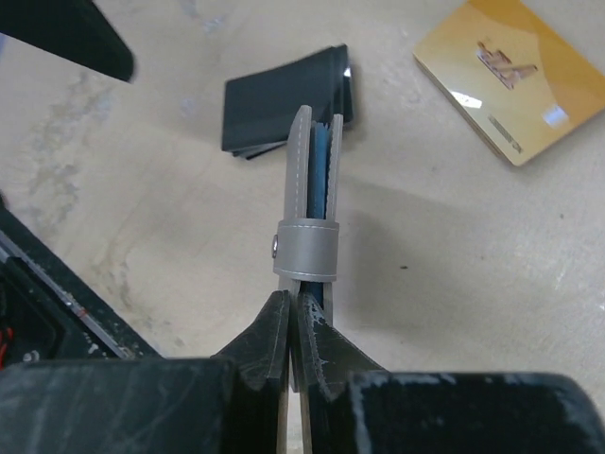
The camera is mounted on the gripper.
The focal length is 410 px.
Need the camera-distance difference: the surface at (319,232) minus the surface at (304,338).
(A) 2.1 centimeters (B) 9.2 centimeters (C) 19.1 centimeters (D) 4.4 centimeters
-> (D) 4.4 centimeters
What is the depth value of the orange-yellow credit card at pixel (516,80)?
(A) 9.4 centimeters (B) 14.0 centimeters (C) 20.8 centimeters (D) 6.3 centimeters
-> (C) 20.8 centimeters
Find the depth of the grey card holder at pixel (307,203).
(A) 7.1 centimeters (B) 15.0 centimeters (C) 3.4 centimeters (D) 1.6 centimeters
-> (B) 15.0 centimeters
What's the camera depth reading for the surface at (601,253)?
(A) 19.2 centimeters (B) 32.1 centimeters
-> (A) 19.2 centimeters
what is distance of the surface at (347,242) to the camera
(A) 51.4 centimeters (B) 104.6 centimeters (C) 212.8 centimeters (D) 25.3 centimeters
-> (D) 25.3 centimeters
